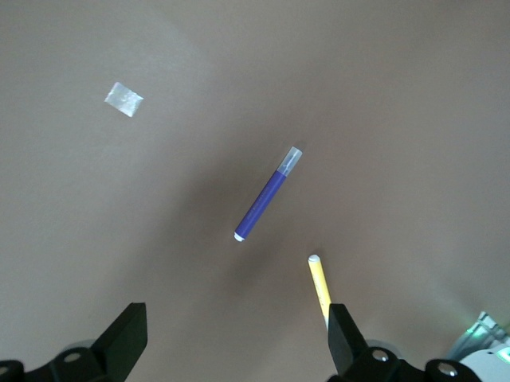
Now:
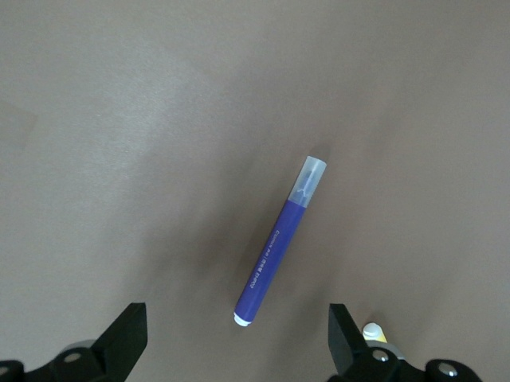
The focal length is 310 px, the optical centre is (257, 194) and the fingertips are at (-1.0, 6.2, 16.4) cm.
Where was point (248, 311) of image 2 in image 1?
[243, 232]
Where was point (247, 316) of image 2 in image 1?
[242, 234]
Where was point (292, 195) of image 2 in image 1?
[279, 168]
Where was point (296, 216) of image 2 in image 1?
[280, 181]
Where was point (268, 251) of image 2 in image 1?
[261, 198]
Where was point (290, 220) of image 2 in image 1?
[276, 182]
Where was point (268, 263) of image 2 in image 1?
[259, 205]
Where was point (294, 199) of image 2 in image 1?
[280, 170]
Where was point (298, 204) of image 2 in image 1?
[282, 173]
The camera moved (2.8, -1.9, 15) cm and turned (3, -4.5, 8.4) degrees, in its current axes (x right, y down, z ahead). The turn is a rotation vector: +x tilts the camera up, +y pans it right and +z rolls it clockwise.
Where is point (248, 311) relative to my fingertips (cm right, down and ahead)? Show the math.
In image 1: (243, 232)
Lens distortion: small
Corrected for the turn = (243, 232) rotated by (-3, 4.5, -8.4) degrees = (274, 248)
Shift in y = 248 - 311 = -63 px
Pixels from centre = 248 - 194 = 54 px
Depth = (focal length * move down - pixels from centre * move ahead) / shift = (310 * (-1.9) - 54 * 15) / (-63) = (-589 - 810) / (-63) = -1399 / (-63) = 22.2 cm
Right of the camera = (x - centre x) * depth / focal length = (248 - 257) * 22.2 / 310 = -0.6 cm
Down from the camera = (y - centre y) * depth / focal length = (311 - 194) * 22.2 / 310 = 8.4 cm
From the fingertips = (right, down, depth) - fingertips = (-0.6, 8.4, 22.2) - (-1.0, 6.2, 16.4) = (0.4, 2.2, 5.8) cm
Would closing now pinch that exact spot? no
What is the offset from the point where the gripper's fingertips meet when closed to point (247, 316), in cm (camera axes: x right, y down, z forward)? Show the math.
In image 1: (242, 234)
Lens distortion: small
Corrected for the turn = (242, 234) rotated by (-3, 4.5, -8.4) degrees = (274, 251)
Shift in y = 251 - 316 = -65 px
Pixels from centre = 251 - 194 = 57 px
Depth = (focal length * move down - pixels from centre * move ahead) / shift = (310 * (-1.9) - 57 * 15) / (-65) = (-589 - 855) / (-65) = -1444 / (-65) = 22.2 cm
Right of the camera = (x - centre x) * depth / focal length = (247 - 257) * 22.2 / 310 = -0.7 cm
Down from the camera = (y - centre y) * depth / focal length = (316 - 194) * 22.2 / 310 = 8.7 cm
From the fingertips = (right, down, depth) - fingertips = (-0.7, 8.7, 22.2) - (-1.0, 6.2, 16.4) = (0.3, 2.5, 5.8) cm
Would closing now pinch that exact spot? no
